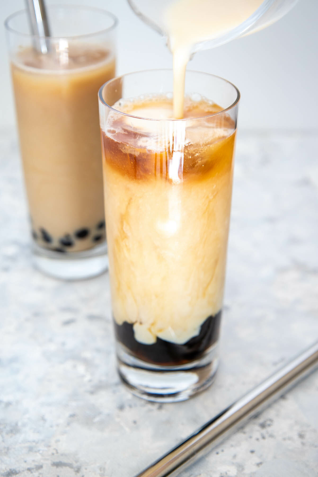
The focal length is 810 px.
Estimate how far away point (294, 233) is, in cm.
56.1
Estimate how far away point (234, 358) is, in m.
0.457
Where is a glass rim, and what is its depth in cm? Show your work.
Location: (172, 119)
Edges: (98, 94), (240, 97)
Apparent size = √((240 - 98)² + (97 - 94)²) = 142 px
Physical size ≈ 6.6 cm
Depth = focal length × physical size / apparent size = 810 × 6.6 / 142 = 37.6 cm
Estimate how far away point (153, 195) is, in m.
0.371
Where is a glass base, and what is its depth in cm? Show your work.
Location: (166, 376)
Edges: (119, 376), (214, 376)
Apparent size = 214 - 119 = 95 px
Physical size ≈ 5.0 cm
Depth = focal length × physical size / apparent size = 810 × 5.0 / 95 = 42.6 cm
